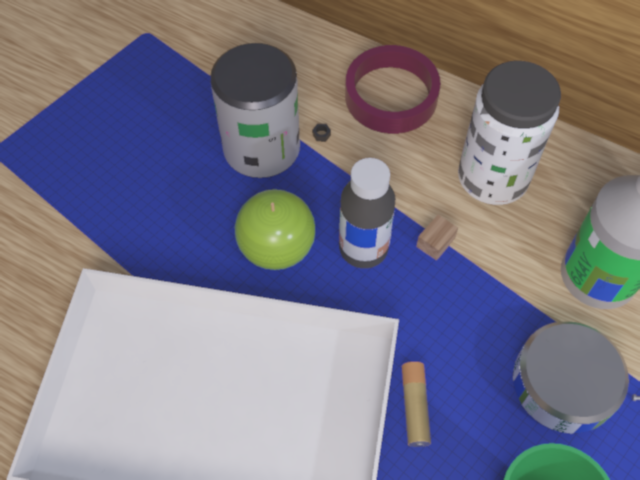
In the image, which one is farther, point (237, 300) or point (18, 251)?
point (18, 251)

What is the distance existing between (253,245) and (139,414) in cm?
16.5

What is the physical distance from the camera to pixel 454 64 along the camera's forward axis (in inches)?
48.59

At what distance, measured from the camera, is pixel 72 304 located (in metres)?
0.66

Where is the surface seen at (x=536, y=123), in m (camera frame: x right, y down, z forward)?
(0.173, -0.093, 0.642)

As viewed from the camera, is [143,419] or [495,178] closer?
[143,419]

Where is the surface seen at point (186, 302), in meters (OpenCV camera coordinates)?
(-0.114, 0.054, 0.689)

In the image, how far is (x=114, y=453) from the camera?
2.075 feet

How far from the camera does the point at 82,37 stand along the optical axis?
852 mm

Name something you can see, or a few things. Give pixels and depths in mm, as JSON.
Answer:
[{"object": "block", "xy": [437, 237], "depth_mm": 709}, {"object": "battery", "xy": [416, 404], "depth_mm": 635}]

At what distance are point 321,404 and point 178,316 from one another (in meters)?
0.14

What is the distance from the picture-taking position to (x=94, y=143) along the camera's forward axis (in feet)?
2.57

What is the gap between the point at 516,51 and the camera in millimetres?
1147

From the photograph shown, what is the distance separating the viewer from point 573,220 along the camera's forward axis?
2.428 ft

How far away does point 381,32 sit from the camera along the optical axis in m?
1.26

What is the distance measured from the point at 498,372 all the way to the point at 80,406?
0.34 metres

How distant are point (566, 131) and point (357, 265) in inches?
10.14

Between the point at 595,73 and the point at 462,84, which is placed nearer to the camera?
the point at 462,84
